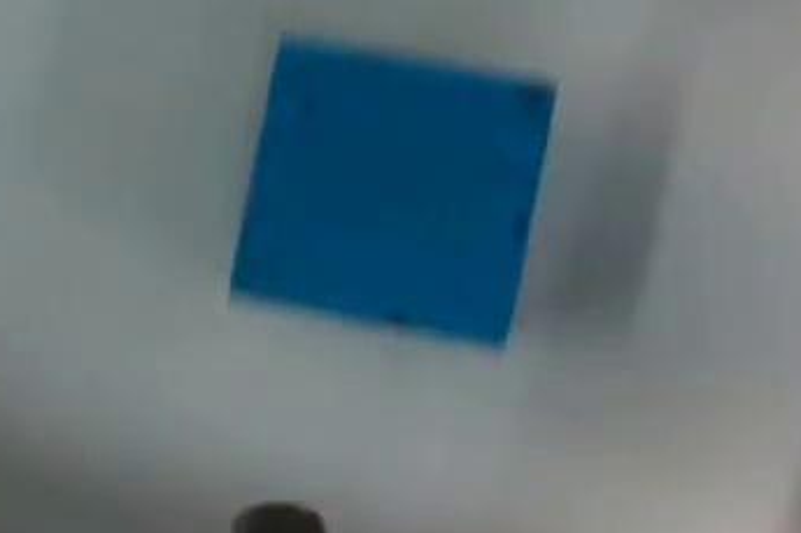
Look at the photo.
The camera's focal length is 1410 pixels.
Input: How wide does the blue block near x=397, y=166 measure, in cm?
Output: 5.0 cm
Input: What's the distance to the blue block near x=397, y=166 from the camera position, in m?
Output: 0.257 m
